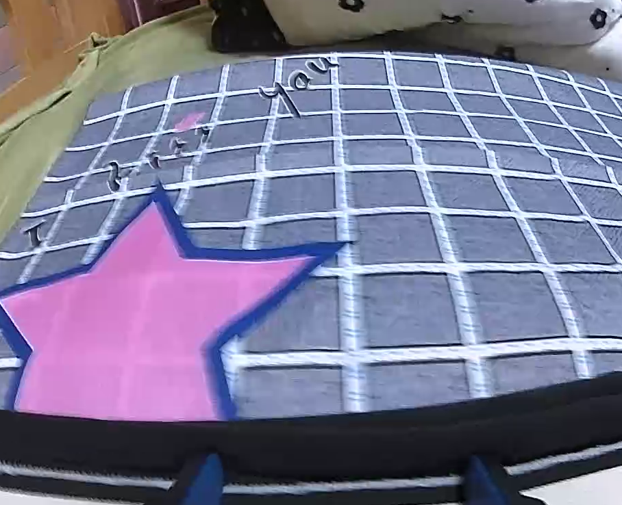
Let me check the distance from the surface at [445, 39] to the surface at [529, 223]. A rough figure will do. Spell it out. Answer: Thirty centimetres.
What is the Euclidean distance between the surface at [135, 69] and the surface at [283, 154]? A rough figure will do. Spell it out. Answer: Thirty-nine centimetres.
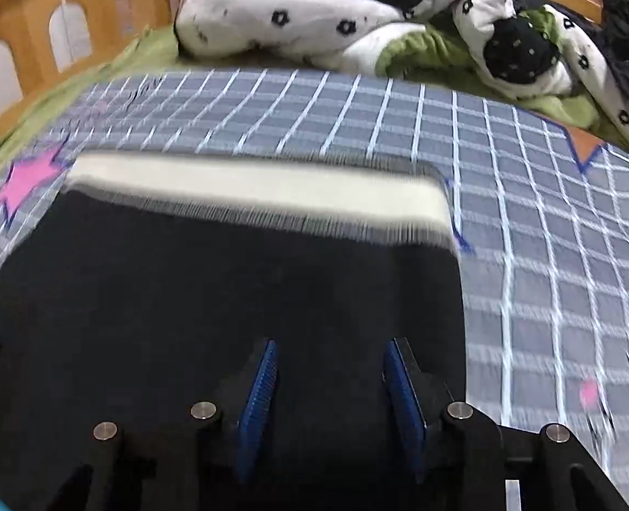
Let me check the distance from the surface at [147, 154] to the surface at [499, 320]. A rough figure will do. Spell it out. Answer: Twenty-six centimetres.
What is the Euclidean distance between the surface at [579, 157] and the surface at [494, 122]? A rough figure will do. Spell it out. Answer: Twelve centimetres.
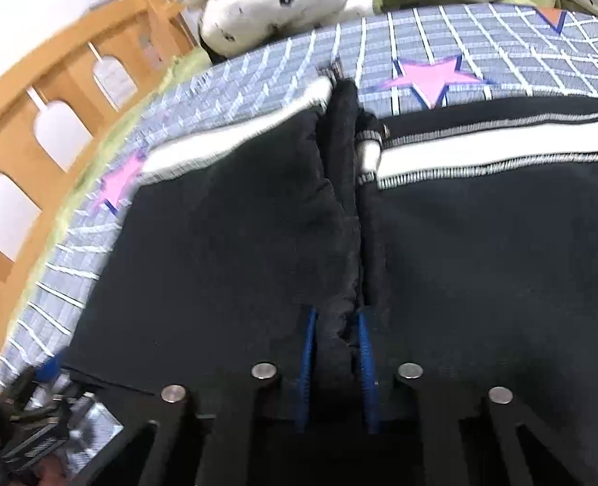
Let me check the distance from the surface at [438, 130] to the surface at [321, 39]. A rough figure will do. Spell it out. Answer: Thirty-two centimetres.
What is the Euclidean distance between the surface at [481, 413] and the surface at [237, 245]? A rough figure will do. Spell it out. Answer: Fourteen centimetres.
